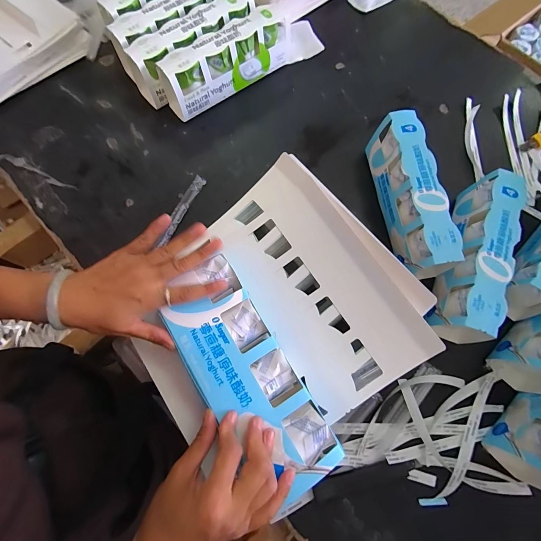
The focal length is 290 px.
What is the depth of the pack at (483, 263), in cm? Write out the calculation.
Edges: (501, 168), (460, 344)
True span ≈ 29.3 cm
Apparent span = √((501 - 460)² + (344 - 168)²) = 181 px
Depth = focal length · true span / apparent span = 290 · 29.3 / 181 = 46.9 cm
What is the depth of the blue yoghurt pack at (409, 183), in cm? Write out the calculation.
Edges: (386, 116), (440, 274)
True span ≈ 28.8 cm
Apparent span = √((440 - 386)² + (274 - 116)²) = 167 px
Depth = focal length · true span / apparent span = 290 · 28.8 / 167 = 50.0 cm
